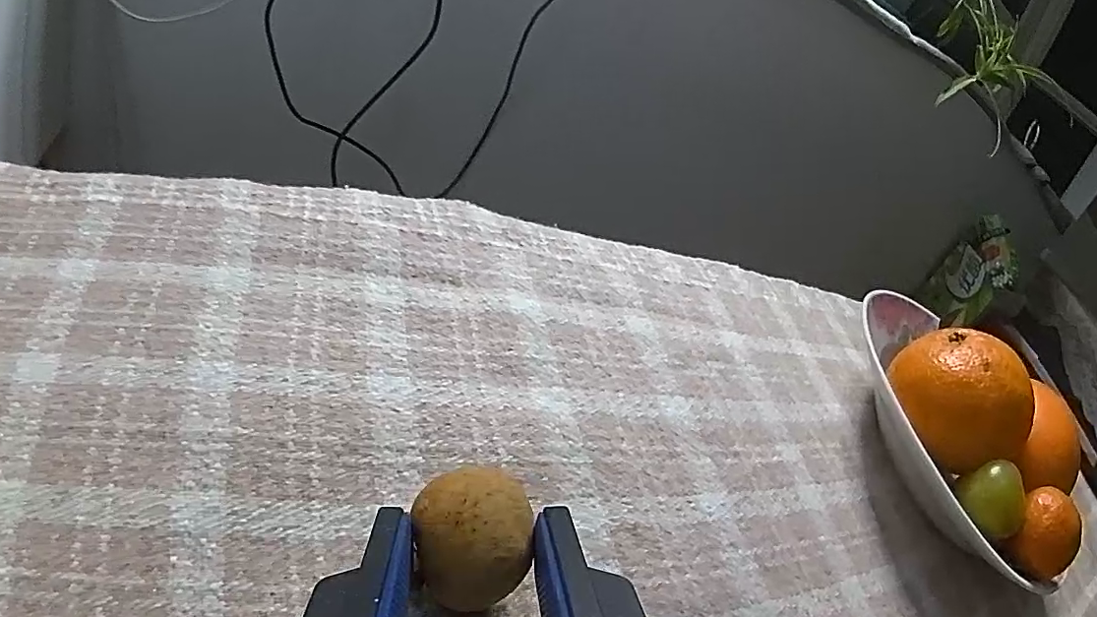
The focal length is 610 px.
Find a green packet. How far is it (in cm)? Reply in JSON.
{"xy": [978, 273], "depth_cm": 71.0}
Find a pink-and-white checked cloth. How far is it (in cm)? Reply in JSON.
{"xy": [142, 356], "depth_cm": 14.0}
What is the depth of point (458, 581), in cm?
11.5
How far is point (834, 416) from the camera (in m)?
0.23
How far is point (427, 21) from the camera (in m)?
0.40
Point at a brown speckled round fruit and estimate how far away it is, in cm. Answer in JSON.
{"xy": [471, 538], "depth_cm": 11.4}
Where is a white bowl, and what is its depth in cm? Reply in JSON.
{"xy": [914, 474], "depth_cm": 19.2}
